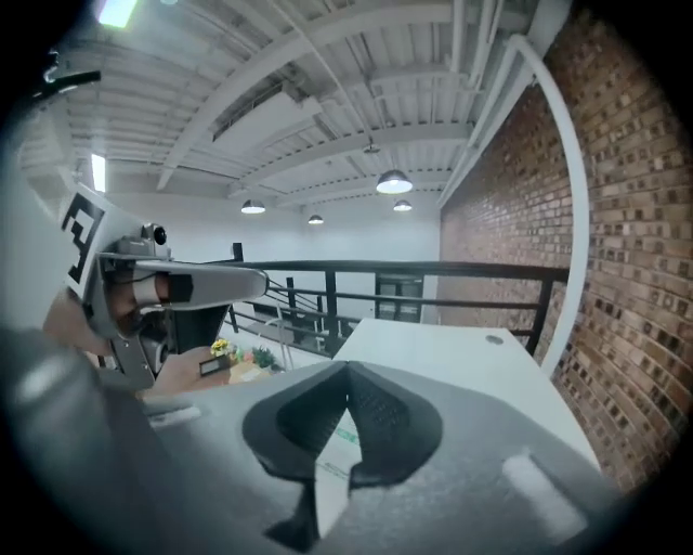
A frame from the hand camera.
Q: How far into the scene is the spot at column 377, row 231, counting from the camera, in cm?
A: 621.1 cm
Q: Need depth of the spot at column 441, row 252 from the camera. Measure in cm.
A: 517.7 cm
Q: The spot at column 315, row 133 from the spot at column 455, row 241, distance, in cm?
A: 366.1 cm
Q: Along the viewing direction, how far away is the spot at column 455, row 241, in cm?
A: 343.1 cm
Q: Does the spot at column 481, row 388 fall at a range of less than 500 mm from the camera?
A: yes
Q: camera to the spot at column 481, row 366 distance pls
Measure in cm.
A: 34.2 cm
